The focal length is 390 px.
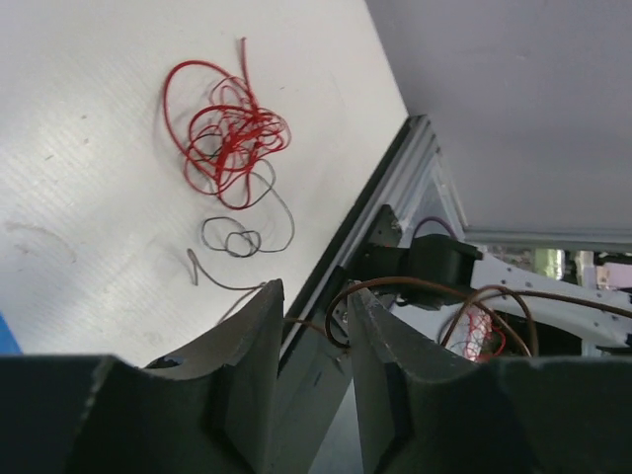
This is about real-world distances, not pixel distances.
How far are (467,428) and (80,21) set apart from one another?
34.1 centimetres

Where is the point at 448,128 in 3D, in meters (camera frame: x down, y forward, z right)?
(-0.202, 0.681, 0.230)

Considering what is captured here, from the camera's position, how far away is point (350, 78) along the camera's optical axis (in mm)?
507

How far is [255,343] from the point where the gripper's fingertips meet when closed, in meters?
0.065

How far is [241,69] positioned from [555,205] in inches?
23.76

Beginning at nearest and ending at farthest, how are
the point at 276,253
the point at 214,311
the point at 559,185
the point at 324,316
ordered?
the point at 214,311 → the point at 276,253 → the point at 324,316 → the point at 559,185

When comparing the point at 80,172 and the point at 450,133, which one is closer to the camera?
the point at 80,172

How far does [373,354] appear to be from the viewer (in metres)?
0.079

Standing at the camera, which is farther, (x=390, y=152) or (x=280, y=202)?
(x=390, y=152)

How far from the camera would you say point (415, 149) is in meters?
0.654

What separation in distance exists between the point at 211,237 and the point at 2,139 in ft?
0.546

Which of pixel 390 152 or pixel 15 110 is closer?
pixel 15 110

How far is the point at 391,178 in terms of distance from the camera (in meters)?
0.600

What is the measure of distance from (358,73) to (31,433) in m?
0.554

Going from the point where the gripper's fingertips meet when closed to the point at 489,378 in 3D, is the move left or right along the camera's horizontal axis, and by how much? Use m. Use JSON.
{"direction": "right", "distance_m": 0.016}

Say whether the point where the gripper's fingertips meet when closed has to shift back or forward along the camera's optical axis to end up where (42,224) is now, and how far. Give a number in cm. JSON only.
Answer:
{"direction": "forward", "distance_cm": 10.9}

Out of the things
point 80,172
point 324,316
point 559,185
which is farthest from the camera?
point 559,185

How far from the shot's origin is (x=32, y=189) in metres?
0.252

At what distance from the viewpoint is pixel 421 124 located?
67.2cm

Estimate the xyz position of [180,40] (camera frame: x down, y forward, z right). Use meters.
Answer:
(-0.171, 0.325, -0.117)

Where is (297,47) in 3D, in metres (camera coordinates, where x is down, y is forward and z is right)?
(-0.218, 0.430, -0.023)

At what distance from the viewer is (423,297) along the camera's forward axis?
0.451 m

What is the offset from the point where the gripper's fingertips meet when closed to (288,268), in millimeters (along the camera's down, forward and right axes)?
(11, 290, -32)

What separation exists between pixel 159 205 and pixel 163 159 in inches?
1.52

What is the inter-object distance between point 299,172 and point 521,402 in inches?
16.74

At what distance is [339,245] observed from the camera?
0.508 metres

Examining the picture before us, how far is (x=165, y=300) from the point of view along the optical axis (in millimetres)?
328
